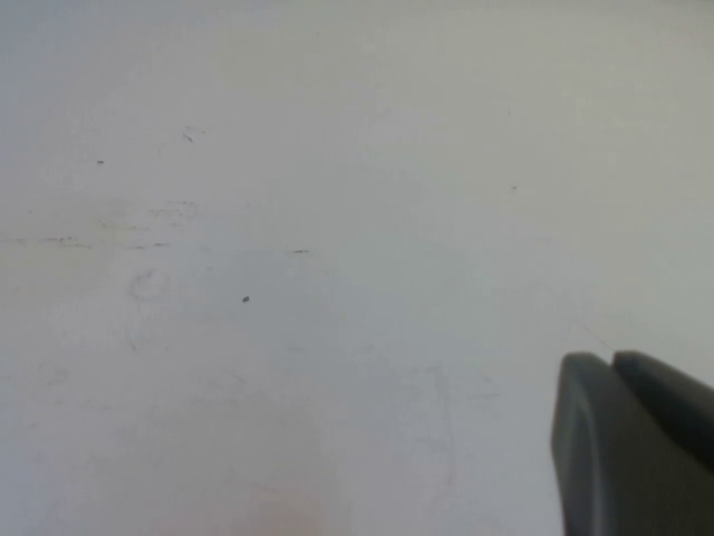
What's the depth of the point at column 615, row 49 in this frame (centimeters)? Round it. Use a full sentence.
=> The point at column 615, row 49 has a depth from the camera of 55 centimeters.
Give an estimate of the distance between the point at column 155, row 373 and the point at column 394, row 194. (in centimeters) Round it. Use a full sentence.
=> Measured in 3D, the distance from the point at column 155, row 373 to the point at column 394, row 194 is 18 centimeters.
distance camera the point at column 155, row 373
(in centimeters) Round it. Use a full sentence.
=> The point at column 155, row 373 is at a depth of 31 centimeters.
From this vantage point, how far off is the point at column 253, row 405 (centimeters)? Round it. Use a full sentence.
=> In this image, the depth of the point at column 253, row 405 is roughly 30 centimeters.
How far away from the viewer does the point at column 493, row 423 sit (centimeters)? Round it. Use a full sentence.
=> The camera sees the point at column 493, row 423 at a depth of 28 centimeters.
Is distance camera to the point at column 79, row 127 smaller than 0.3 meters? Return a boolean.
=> False
